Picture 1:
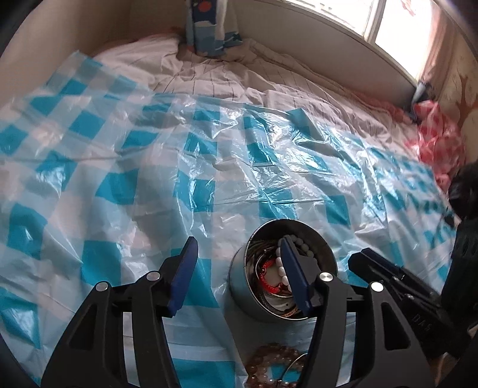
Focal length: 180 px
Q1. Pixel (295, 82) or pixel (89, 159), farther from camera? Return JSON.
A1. {"result": "pixel (295, 82)"}

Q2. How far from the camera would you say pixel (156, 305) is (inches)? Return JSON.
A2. {"result_in": 2.4}

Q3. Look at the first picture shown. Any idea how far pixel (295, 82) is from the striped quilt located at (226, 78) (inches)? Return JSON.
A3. {"result_in": 12.2}

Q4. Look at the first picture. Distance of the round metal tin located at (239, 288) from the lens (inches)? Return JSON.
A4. {"result_in": 5.6}

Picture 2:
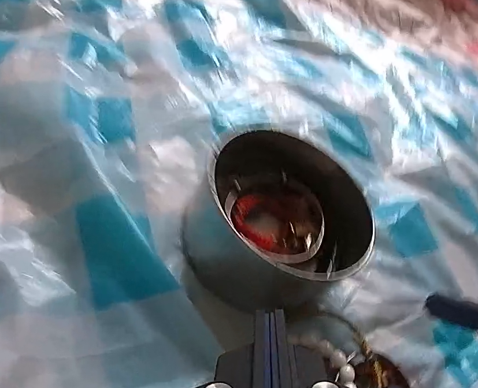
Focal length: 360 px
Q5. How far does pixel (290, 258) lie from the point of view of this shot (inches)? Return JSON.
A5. {"result_in": 7.4}

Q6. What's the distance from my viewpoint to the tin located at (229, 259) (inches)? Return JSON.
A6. {"result_in": 6.3}

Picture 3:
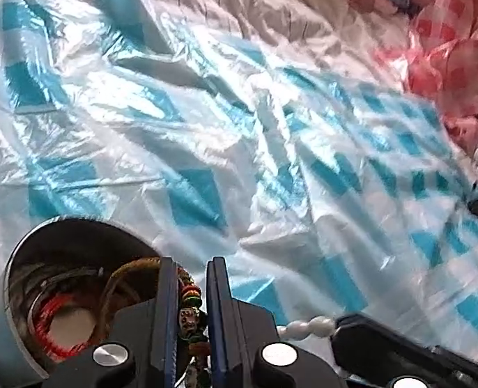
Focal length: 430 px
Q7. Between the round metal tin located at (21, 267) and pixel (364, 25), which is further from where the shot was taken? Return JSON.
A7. {"result": "pixel (364, 25)"}

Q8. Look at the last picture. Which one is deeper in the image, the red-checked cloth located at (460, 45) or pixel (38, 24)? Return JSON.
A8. {"result": "red-checked cloth located at (460, 45)"}

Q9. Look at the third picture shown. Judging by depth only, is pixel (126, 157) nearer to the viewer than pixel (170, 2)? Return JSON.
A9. {"result": true}

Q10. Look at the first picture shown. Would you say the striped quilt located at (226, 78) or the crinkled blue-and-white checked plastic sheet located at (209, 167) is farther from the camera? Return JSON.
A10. {"result": "striped quilt"}

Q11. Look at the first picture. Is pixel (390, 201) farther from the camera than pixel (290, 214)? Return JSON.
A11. {"result": true}

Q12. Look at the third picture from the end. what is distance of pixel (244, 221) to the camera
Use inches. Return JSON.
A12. {"result_in": 8.3}

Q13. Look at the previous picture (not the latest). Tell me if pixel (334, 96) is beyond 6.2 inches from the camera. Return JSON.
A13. {"result": true}

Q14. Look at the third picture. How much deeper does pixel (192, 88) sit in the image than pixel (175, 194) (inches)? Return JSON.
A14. {"result_in": 5.4}

